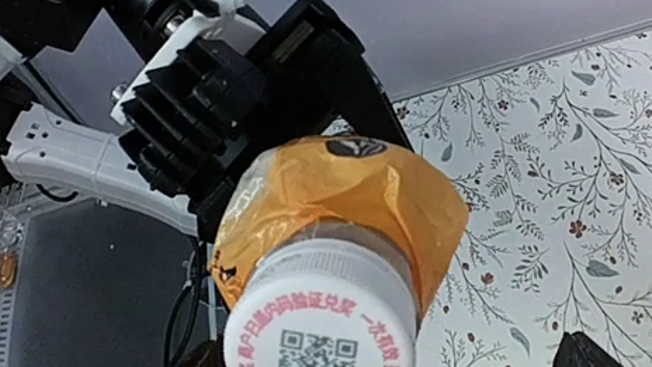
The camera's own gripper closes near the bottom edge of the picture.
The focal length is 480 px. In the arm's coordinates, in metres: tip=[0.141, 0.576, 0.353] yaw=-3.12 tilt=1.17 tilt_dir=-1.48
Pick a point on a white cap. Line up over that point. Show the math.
White cap: pixel (322, 322)
Going straight down, the gripper lands at: (391, 364)
Gap right in the picture ≈ -0.002 m
Gap up in the picture ≈ -0.003 m
Picture right, in the arm's axes = (cos(yaw), sin(yaw)) = (cos(-3.12), sin(-3.12)) = (-1.000, -0.022)
Picture up, in the arm's axes = (-sin(yaw), cos(yaw)) = (0.022, -1.000)
Move = gap right × picture right + gap up × picture up = -0.002 × (-1.000, -0.022) + (-0.003) × (0.022, -1.000) = (0.002, 0.003) m
Goal = tip + move = (0.141, 0.576) + (0.002, 0.003) = (0.143, 0.579) m
Length of the move = √(0.002² + 0.003²) = 0.004 m
Already lined up (within 0.02 m)? 0.004 < 0.02, so yes
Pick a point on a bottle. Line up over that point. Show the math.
Bottle: pixel (342, 231)
Going straight down, the gripper lands at: (391, 364)
Gap right in the picture ≈ -0.002 m
Gap up in the picture ≈ 0.016 m
Picture right, in the arm's axes = (cos(yaw), sin(yaw)) = (cos(-3.12), sin(-3.12)) = (-1.000, -0.022)
Picture up, in the arm's axes = (-sin(yaw), cos(yaw)) = (0.022, -1.000)
Move = gap right × picture right + gap up × picture up = -0.002 × (-1.000, -0.022) + 0.016 × (0.022, -1.000) = (0.002, -0.016) m
Goal = tip + move = (0.141, 0.576) + (0.002, -0.016) = (0.143, 0.560) m
Length of the move = √(0.002² + (-0.016)²) = 0.016 m
Already lined up (within 0.02 m)? 0.016 < 0.02, so yes
